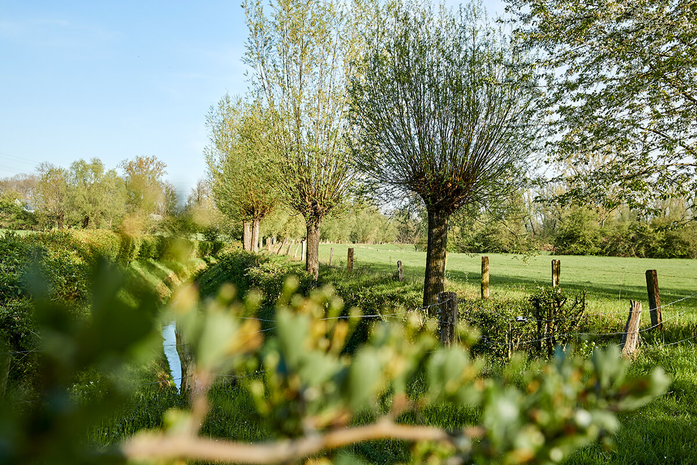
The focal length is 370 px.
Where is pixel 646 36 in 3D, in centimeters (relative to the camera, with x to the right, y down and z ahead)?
(810, -531, 995)

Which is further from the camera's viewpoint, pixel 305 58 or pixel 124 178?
pixel 124 178

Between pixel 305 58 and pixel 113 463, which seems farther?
pixel 305 58

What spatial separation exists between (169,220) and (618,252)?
181 feet

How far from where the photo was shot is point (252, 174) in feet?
61.8

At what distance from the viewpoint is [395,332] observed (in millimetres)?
524

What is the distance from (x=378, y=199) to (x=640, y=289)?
677 inches

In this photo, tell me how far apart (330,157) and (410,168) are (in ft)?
17.0

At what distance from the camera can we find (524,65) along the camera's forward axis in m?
8.48

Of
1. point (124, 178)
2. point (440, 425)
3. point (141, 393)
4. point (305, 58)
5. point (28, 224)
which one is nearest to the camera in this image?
point (440, 425)

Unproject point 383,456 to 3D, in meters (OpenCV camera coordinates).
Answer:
(0.40, 2.54, 4.16)

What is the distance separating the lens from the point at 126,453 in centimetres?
33

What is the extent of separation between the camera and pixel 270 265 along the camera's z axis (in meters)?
15.9

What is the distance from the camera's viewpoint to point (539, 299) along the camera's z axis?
720 cm

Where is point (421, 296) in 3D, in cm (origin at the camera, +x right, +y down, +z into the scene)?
(204, 178, 1023)

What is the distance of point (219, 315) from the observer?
344 mm

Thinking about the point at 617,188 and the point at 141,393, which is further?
the point at 617,188

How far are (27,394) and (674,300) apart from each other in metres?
21.0

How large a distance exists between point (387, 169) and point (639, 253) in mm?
50040

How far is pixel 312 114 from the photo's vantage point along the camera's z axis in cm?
1342

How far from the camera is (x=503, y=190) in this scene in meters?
8.48

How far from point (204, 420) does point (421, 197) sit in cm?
665

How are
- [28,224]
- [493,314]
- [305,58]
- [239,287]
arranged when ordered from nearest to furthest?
1. [493,314]
2. [305,58]
3. [239,287]
4. [28,224]
